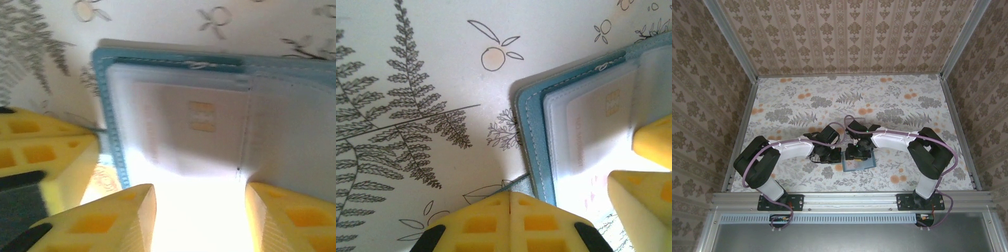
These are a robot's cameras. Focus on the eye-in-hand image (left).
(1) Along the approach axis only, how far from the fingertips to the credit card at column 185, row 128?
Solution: Approx. 8 millimeters.
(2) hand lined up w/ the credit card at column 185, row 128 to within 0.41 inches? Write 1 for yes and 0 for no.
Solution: 0
